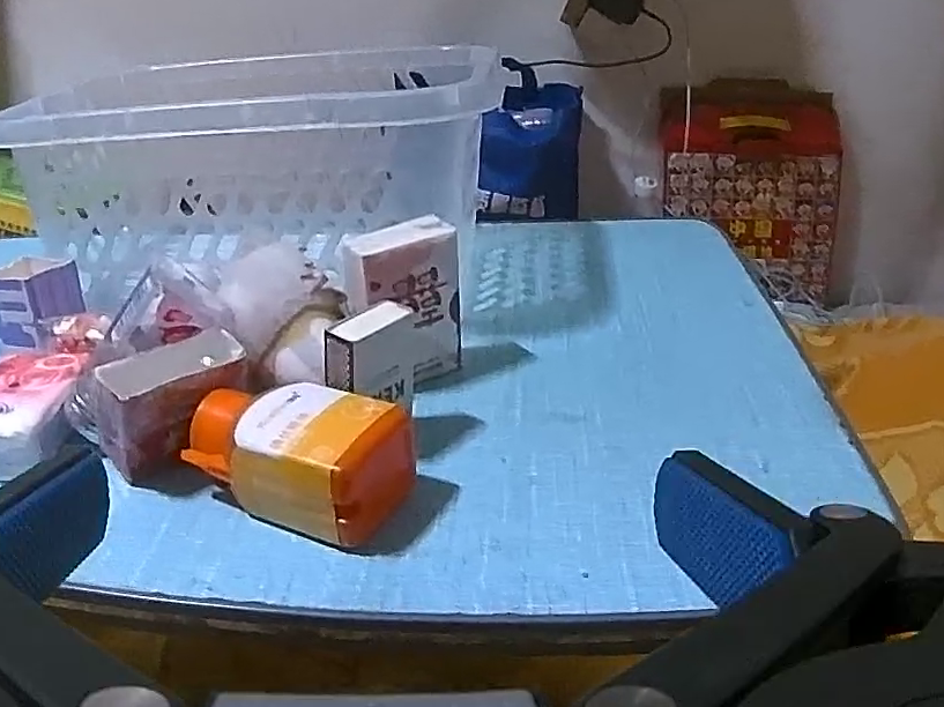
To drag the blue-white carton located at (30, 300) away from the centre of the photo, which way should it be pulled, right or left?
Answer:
left
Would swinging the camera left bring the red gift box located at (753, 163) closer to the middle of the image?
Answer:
no
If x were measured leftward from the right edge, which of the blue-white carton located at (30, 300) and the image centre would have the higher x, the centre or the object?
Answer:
the object
